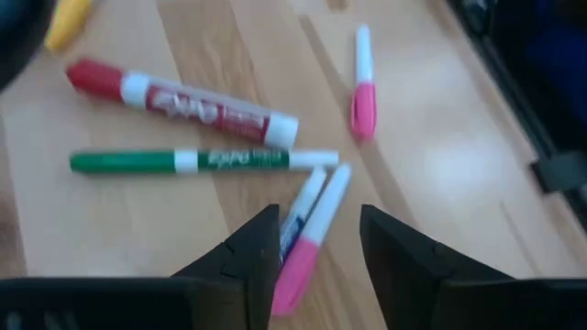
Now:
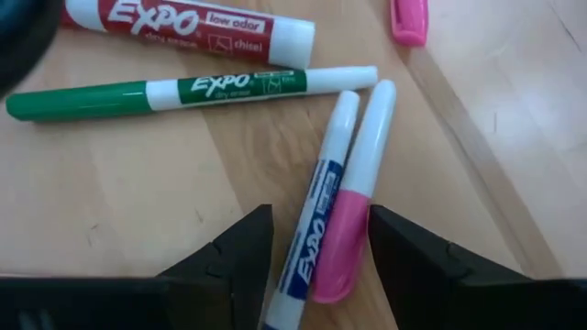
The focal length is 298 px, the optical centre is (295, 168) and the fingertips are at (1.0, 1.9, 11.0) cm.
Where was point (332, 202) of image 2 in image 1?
[292, 245]
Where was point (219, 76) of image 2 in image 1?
[227, 150]
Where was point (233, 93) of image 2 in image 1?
[237, 166]
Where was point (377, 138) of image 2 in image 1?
[333, 203]
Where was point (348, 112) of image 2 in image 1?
[316, 183]
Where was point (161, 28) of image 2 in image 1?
[190, 116]
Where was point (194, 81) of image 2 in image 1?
[209, 154]
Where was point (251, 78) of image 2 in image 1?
[251, 156]
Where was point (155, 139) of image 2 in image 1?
[175, 193]
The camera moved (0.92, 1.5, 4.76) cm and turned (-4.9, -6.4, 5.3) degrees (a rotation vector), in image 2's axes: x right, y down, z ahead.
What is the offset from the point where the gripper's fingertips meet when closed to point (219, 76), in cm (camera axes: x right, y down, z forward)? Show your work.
Match in image 1: (227, 150)
Lens distortion: small
With the camera's turn undone = (227, 150) rotated by (4.9, 6.4, -5.3) degrees = (258, 130)
Parallax in y = 130 - 76 = 54 px
Pixels from centre = 130 - 168 = -38 px
Depth = (focal length * move down - pixels from centre * move ahead) / parallax = (298 * 1.5 - (-38) * 4.76) / 54 = (447 - (-180.88)) / 54 = 627.88 / 54 = 11.6 cm
Right of the camera = (x - centre x) * depth / focal length = (219 - 295) * 11.6 / 298 = -3.0 cm
Down from the camera = (y - centre y) * depth / focal length = (76 - 168) * 11.6 / 298 = -3.6 cm
Offset = (right, down, depth) - fingertips = (-3.0, -3.6, 11.6) - (1.0, 1.9, 11.0) = (-4.0, -5.5, 0.6) cm
Between the fingers? no
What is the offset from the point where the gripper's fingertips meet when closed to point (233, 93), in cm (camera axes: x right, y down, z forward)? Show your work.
Match in image 1: (237, 166)
Lens distortion: small
With the camera's turn undone = (237, 166) rotated by (4.9, 6.4, -5.3) degrees = (270, 144)
Parallax in y = 144 - 93 = 51 px
Pixels from centre = 144 - 168 = -24 px
Depth = (focal length * move down - pixels from centre * move ahead) / parallax = (298 * 1.5 - (-24) * 4.76) / 51 = (447 - (-114.24)) / 51 = 561.24 / 51 = 11.0 cm
Right of the camera = (x - centre x) * depth / focal length = (233 - 295) * 11.0 / 298 = -2.3 cm
Down from the camera = (y - centre y) * depth / focal length = (93 - 168) * 11.0 / 298 = -2.8 cm
Offset = (right, down, depth) - fingertips = (-2.3, -2.8, 11.0) - (1.0, 1.9, 11.0) = (-3.3, -4.7, 0.0) cm
Between the fingers? no
